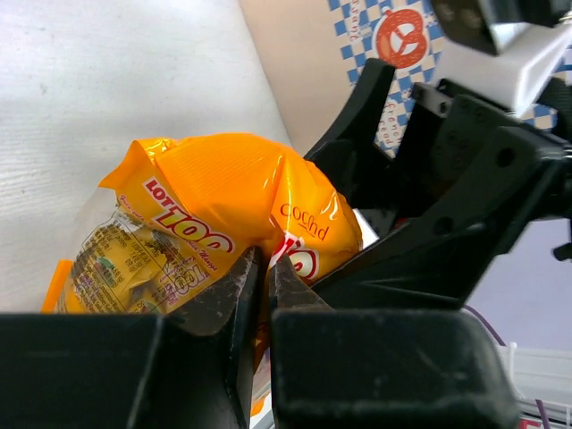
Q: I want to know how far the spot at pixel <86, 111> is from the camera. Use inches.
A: 10.3 in
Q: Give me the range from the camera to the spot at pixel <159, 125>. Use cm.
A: 30.8 cm
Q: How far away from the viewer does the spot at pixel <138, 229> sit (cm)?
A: 14.5 cm
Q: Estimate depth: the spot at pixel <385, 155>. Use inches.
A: 8.5 in
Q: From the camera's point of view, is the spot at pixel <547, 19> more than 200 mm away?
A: no
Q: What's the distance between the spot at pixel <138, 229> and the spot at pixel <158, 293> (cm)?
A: 2.8 cm
